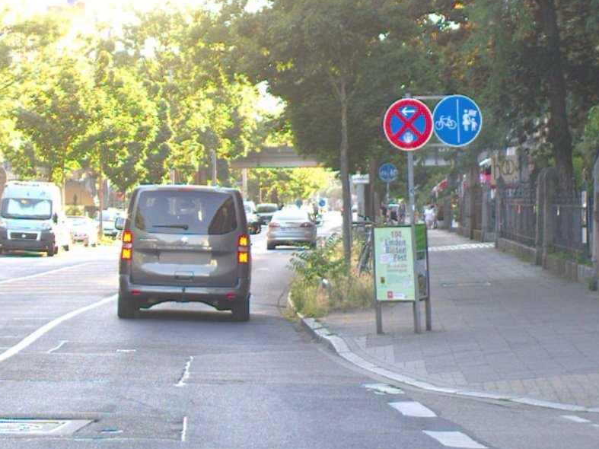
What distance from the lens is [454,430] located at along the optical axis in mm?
17933

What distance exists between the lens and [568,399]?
811 inches

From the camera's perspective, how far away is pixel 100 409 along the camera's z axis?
63.7ft

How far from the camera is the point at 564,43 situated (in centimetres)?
4829

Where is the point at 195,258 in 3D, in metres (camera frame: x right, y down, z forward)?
(-1.42, 0.45, 35.50)

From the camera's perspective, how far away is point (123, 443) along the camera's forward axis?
16646 mm

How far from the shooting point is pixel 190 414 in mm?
19210

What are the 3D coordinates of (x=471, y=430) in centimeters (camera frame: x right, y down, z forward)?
(118, 141, 1796)

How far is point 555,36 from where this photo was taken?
158ft

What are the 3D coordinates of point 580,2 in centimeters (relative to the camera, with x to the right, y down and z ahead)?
(534, -419, 4974)

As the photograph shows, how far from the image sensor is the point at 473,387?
22467 millimetres

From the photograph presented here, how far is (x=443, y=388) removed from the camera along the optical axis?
22558mm
